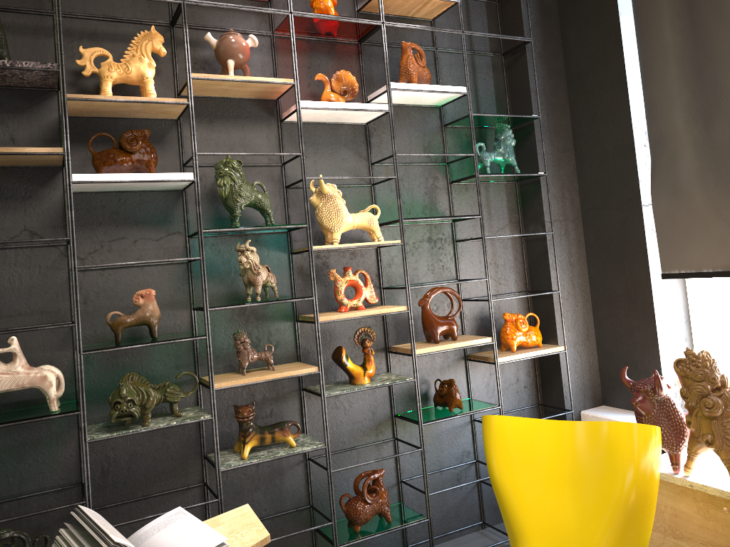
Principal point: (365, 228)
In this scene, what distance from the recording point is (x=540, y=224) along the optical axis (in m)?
3.72

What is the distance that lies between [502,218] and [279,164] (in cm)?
142

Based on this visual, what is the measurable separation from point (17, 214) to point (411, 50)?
204cm

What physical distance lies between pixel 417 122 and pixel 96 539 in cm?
252

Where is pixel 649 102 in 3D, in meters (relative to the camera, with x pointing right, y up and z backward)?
(1.52, 0.67, -3.38)

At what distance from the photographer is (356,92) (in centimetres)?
325

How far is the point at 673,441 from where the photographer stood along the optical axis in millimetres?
2631

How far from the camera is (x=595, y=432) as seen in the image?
2.23 meters

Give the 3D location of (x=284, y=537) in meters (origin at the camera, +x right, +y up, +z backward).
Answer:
(-0.35, -1.34, -2.73)

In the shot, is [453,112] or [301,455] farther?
[453,112]

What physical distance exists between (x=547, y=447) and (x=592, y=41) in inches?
95.3

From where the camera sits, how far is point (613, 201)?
3610 millimetres

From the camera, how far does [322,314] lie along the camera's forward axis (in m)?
3.07

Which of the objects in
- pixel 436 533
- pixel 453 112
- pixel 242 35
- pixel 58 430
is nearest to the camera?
pixel 58 430

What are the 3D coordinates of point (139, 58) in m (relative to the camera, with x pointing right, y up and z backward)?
(-0.98, 0.74, -2.74)

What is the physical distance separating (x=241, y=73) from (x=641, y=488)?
2472 mm

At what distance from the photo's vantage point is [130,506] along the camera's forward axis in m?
2.71

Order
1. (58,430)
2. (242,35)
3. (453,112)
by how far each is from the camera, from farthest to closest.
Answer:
(453,112) → (242,35) → (58,430)

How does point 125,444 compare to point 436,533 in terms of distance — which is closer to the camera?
point 125,444

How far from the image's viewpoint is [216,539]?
214 centimetres

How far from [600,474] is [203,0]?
2.69 m

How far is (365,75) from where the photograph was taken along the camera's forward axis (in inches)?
136

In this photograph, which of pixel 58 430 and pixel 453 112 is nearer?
pixel 58 430
